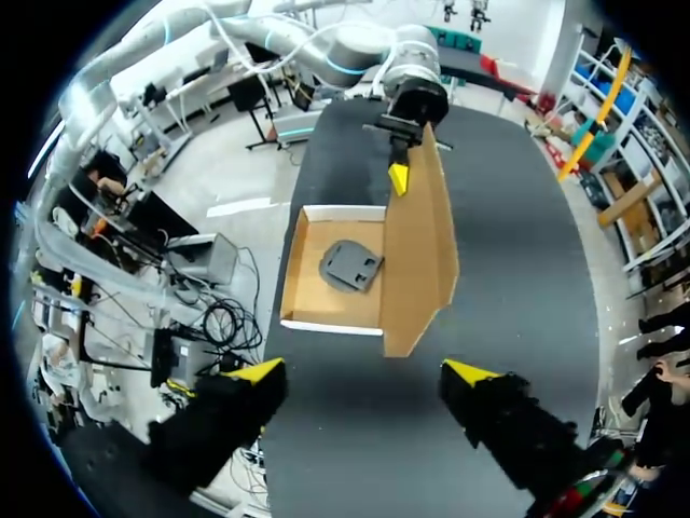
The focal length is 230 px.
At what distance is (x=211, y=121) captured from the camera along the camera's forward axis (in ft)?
6.74

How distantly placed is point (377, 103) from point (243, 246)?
113.7 centimetres

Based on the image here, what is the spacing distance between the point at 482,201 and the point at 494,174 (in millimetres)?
111

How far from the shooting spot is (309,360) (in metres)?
0.32

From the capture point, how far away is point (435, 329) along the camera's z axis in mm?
328

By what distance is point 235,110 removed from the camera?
2.08 m

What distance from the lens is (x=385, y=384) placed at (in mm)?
305

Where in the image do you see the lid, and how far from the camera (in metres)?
(415, 254), 0.214 metres

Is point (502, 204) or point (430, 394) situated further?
point (502, 204)

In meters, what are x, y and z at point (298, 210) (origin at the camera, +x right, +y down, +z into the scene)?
(-0.122, -0.128, 0.415)

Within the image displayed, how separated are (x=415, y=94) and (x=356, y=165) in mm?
255

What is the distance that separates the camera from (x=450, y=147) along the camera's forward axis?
282 millimetres

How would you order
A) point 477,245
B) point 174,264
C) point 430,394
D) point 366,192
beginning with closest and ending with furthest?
point 430,394
point 477,245
point 366,192
point 174,264

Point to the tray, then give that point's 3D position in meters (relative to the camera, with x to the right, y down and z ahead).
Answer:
(307, 275), at (-0.088, -0.002, 0.369)

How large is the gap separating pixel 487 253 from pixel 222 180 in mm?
1996

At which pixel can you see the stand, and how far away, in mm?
[350,264], 351 mm

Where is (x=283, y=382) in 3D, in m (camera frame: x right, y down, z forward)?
(-0.039, 0.052, 0.099)

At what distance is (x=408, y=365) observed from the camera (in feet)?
1.03

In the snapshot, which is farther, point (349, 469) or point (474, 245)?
point (474, 245)

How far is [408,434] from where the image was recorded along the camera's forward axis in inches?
10.85
